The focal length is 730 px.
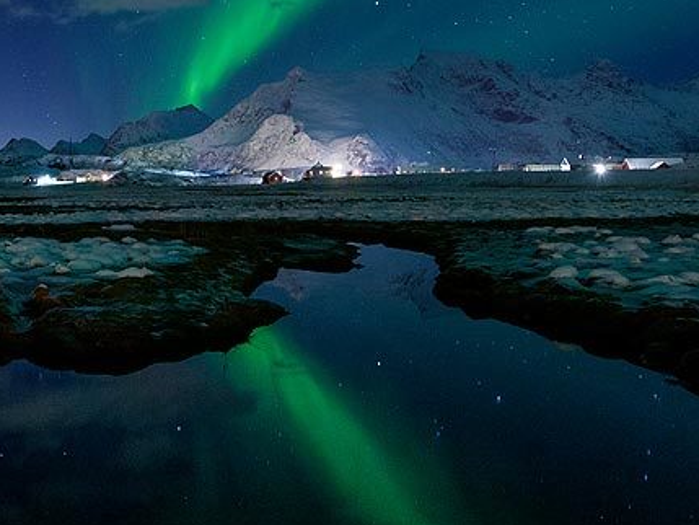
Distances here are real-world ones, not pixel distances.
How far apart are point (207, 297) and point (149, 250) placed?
14.5 ft

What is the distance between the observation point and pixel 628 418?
339 inches

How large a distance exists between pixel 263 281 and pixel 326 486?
1189 cm

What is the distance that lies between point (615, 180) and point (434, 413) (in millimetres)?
63430

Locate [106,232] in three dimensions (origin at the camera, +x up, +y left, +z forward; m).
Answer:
(1.00, 8.55, 24.29)

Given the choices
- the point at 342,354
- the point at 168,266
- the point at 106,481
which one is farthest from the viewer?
the point at 168,266

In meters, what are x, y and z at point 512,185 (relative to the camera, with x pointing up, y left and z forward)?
(8.18, -16.03, 83.11)

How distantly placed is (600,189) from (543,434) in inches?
2313

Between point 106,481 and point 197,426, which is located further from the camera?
point 197,426

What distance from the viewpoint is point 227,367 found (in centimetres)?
1012

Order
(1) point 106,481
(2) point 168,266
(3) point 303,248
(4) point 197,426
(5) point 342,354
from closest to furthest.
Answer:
(1) point 106,481 < (4) point 197,426 < (5) point 342,354 < (2) point 168,266 < (3) point 303,248

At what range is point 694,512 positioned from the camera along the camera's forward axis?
638cm

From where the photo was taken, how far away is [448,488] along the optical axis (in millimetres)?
6681

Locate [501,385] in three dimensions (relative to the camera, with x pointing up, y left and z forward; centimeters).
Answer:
(-154, -174, 981)

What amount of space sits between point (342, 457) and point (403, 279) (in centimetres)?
1185

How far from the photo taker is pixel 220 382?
935cm

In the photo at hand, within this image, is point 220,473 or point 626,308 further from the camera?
point 626,308

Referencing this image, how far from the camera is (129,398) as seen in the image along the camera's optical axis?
8.44 meters

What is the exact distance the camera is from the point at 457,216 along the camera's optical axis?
34.1 meters

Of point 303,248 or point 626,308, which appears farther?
point 303,248

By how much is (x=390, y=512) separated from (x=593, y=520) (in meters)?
1.52

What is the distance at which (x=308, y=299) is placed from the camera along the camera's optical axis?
1607cm

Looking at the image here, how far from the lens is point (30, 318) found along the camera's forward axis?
36.0 feet
